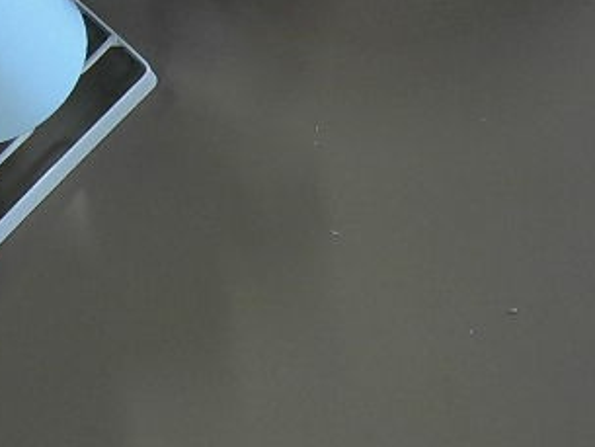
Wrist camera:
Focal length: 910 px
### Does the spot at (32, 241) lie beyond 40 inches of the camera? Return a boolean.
false

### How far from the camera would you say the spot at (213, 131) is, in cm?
44.4 centimeters

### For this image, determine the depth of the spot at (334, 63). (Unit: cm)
44.6 centimeters

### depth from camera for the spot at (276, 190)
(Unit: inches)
17.1 inches

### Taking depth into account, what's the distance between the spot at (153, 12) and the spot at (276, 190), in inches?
4.4 inches

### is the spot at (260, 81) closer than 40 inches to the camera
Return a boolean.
true

